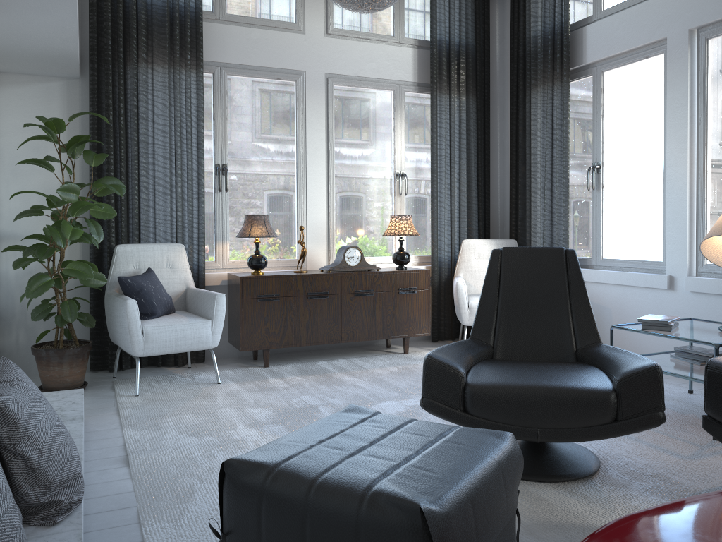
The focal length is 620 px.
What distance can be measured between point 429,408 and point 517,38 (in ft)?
12.2

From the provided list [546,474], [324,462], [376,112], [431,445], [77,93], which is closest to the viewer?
[324,462]

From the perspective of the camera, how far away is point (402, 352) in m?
4.60

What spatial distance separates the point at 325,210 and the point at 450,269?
114 centimetres

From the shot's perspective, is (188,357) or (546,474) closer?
(546,474)

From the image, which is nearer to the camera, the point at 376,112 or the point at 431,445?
the point at 431,445

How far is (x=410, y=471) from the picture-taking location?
4.47ft

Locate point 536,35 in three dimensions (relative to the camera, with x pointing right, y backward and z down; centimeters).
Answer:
(136, -485, -163)

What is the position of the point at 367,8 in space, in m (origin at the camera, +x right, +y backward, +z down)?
(0.03, -3.21, -1.22)

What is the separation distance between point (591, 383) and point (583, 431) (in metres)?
0.17

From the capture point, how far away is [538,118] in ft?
15.8

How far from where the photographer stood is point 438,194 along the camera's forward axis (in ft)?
16.4

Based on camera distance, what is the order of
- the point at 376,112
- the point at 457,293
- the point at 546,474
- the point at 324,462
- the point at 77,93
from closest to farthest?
the point at 324,462, the point at 546,474, the point at 77,93, the point at 457,293, the point at 376,112

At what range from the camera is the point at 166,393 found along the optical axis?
347 centimetres

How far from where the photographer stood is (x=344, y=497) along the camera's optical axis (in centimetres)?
128

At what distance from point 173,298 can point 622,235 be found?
3.04 meters

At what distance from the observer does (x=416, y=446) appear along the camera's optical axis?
152 centimetres

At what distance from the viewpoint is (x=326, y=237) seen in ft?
15.6

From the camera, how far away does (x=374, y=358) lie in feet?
14.3

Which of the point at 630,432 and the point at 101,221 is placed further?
the point at 101,221

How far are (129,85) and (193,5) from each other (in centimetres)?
70

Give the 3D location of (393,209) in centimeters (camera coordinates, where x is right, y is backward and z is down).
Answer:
(26, -498, -29)

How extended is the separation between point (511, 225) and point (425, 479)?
3970 mm
